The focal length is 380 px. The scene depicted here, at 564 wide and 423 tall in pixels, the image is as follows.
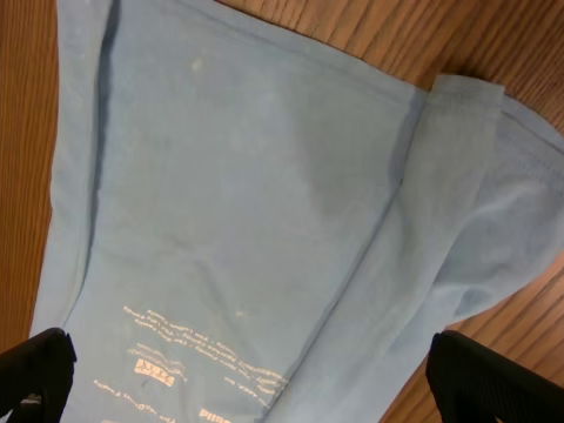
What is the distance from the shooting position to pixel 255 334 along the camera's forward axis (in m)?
0.31

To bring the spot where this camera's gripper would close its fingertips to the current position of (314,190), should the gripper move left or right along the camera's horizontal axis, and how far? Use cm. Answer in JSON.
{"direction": "right", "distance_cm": 2.8}

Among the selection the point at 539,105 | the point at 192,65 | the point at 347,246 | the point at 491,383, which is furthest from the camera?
the point at 347,246

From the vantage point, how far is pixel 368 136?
0.23 m

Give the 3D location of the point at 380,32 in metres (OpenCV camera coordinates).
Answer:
(0.051, -0.094, 0.203)

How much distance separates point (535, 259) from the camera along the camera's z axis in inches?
9.23

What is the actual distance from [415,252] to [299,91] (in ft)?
0.40

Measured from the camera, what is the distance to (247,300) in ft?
0.96

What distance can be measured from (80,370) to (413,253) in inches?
13.86

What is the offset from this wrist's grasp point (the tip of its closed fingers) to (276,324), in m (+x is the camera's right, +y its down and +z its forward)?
(0.004, 0.053, 0.202)

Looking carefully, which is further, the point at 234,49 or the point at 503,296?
the point at 503,296

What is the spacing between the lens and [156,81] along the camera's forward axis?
0.780 feet

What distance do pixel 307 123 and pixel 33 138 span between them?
0.698 feet

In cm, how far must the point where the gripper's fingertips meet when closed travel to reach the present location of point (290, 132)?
16.3

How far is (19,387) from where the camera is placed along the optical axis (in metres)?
0.07

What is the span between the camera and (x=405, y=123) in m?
0.22

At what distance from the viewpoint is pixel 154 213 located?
0.919ft

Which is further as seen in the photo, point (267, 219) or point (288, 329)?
point (288, 329)

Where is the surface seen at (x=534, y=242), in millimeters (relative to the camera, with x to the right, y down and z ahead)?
(144, 18, 230)

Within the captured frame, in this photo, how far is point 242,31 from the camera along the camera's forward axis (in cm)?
21.5

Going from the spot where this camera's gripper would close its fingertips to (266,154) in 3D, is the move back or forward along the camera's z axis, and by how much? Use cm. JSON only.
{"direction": "forward", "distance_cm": 14.8}

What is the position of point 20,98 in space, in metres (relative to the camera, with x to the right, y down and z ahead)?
(-0.195, -0.085, 0.266)

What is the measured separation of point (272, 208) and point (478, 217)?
0.12 m

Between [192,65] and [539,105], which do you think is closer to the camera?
[539,105]

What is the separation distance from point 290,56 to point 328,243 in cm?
12.0

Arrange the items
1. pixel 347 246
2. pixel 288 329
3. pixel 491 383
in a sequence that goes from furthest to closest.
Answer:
pixel 288 329 → pixel 347 246 → pixel 491 383

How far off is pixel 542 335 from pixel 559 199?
93 millimetres
